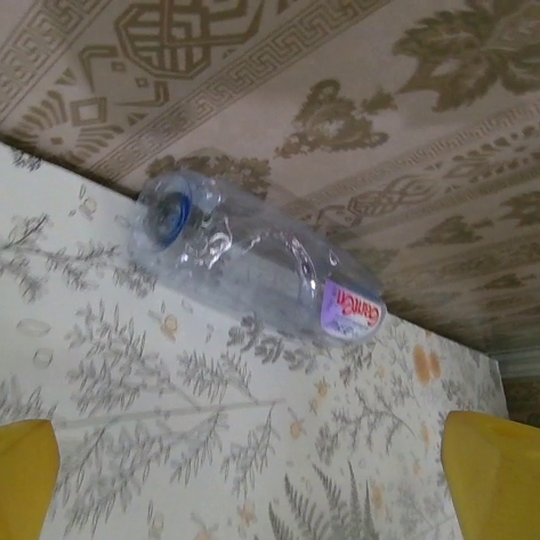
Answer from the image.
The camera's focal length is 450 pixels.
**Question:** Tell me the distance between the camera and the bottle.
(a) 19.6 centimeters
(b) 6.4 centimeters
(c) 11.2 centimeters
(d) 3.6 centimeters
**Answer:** a

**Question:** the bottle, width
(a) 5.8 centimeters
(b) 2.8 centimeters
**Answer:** a

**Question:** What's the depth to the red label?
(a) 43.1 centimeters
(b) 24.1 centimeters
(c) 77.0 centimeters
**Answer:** b

